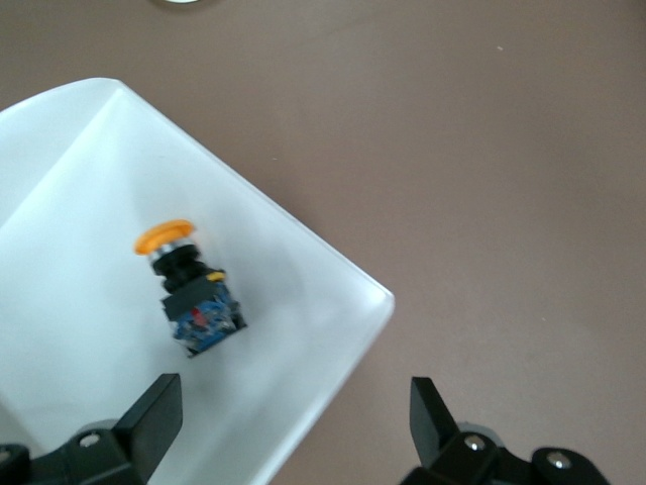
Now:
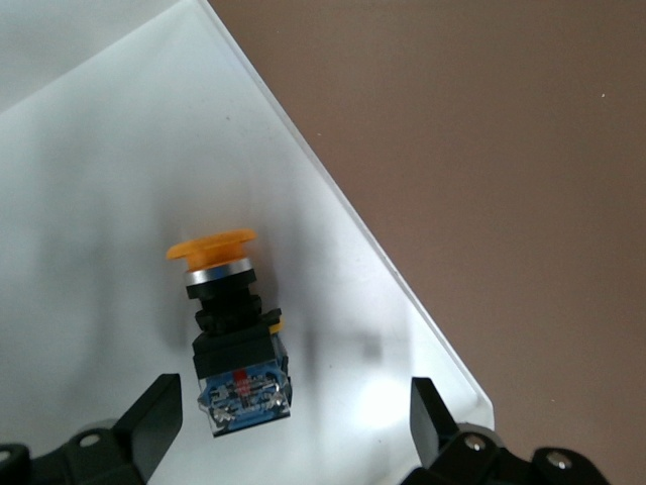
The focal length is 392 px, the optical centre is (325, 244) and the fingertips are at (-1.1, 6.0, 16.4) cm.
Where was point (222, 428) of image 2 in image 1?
[193, 352]
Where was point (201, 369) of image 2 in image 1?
[170, 315]
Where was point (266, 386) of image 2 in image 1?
[214, 315]
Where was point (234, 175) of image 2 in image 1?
[174, 191]
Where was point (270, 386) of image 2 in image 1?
[216, 315]
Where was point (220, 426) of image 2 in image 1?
[191, 351]
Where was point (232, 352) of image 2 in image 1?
[187, 298]
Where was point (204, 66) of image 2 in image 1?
[139, 130]
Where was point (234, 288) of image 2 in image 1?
[180, 258]
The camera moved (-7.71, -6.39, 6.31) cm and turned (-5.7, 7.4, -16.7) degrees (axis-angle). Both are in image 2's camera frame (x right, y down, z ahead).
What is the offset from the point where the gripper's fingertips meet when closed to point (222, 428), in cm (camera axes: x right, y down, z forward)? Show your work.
In image 1: (193, 352)
Lens distortion: small
Without the rotation = (193, 352) rotated by (5.7, -7.4, 16.7) degrees = (116, 265)
Parallax in y = 265 − 428 = -163 px
Pixels from centre = 265 − 244 = 21 px
Depth = (focal length × move down − pixels from centre × move ahead) / parallax = (392 × (-6.39) − 21 × 6.31) / (-163) = (-2504.88 − 132.51) / (-163) = -2637.39 / (-163) = 16.2 cm
Right of the camera ≈ -4.3 cm
Down from the camera ≈ 7.7 cm
From the fingertips = (right, down, depth) − fingertips = (-4.3, 7.7, 16.2) − (-1.1, 6.0, 16.4) = (-3.2, 1.7, -0.2) cm
Would the fingertips close on that exact spot? maybe
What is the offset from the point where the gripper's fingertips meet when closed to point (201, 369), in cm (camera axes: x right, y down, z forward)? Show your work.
In image 1: (170, 315)
Lens distortion: small
Without the rotation = (170, 315) rotated by (5.7, -7.4, 16.7) degrees = (101, 221)
Parallax in y = 221 − 369 = -148 px
Pixels from centre = 221 − 244 = -23 px
Depth = (focal length × move down − pixels from centre × move ahead) / parallax = (392 × (-6.39) − (-23) × 6.31) / (-148) = (-2504.88 − (-145.13)) / (-148) = -2359.75 / (-148) = 15.9 cm
Right of the camera = (x − centre x) × depth / focal length = (201 − 325) × 15.9 / 392 = -5.0 cm
Down from the camera = (y − centre y) × depth / focal length = (369 − 244) × 15.9 / 392 = 5.1 cm
From the fingertips = (right, down, depth) − fingertips = (-5.0, 5.1, 15.9) − (-1.1, 6.0, 16.4) = (-3.9, -0.9, -0.5) cm
Would the fingertips close on that exact spot? maybe
